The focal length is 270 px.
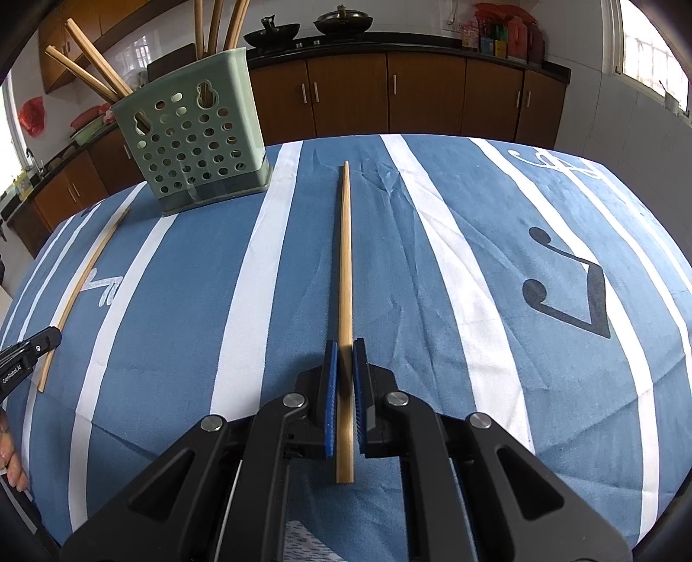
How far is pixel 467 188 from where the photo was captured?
0.229 meters

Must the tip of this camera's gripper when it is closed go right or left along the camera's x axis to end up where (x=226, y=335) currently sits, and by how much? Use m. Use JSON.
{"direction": "left", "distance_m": 0.072}

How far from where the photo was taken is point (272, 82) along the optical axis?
1000 mm

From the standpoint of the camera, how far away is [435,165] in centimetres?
26.0

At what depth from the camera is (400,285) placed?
0.523 ft

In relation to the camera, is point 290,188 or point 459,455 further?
point 290,188

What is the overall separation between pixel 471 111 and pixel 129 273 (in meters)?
1.598

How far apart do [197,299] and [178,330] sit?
0.026 metres

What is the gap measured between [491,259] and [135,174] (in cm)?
193.0

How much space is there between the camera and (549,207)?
0.210 meters

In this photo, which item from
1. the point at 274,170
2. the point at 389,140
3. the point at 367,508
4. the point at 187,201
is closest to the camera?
the point at 367,508

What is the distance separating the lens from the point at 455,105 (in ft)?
3.668

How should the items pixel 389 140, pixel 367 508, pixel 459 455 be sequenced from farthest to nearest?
1. pixel 389 140
2. pixel 367 508
3. pixel 459 455

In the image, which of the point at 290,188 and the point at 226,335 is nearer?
the point at 226,335

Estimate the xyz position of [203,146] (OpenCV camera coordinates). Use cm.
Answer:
(-13.1, -12.4, 19.8)

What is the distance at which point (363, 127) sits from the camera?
1234mm

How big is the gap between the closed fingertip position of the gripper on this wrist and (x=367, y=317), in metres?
0.027

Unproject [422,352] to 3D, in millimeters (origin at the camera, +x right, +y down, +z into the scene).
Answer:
(39, 37, 131)

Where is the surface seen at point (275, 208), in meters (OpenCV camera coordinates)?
(-0.062, -0.064, 0.224)

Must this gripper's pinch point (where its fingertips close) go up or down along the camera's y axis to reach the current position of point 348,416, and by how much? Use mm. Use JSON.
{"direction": "down", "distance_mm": 24}

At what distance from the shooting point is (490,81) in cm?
97.8

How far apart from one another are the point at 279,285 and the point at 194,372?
0.251ft

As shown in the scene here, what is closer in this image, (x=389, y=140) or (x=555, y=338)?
(x=555, y=338)

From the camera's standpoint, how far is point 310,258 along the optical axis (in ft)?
0.590

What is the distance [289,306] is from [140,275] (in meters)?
0.154

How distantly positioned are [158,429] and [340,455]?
0.104 meters

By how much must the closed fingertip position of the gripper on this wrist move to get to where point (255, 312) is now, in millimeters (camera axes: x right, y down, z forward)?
(-55, -17, 25)
